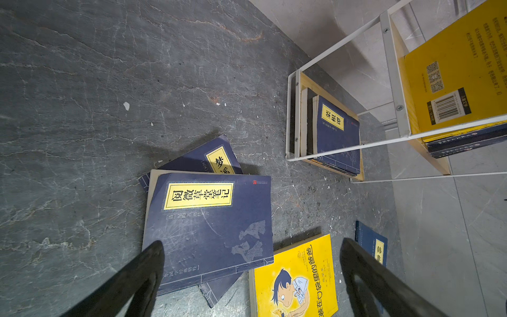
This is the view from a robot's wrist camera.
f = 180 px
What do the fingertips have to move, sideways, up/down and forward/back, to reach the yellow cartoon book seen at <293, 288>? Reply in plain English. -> 7.0 cm to the right, 24.5 cm down and 11.0 cm forward, relative to the hand.
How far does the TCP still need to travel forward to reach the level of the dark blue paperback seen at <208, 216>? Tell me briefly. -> Around 11.4 cm to go.
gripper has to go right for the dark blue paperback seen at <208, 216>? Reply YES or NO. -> NO
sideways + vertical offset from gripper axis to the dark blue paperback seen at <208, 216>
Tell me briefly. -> It's 5.7 cm to the left and 9.1 cm down.
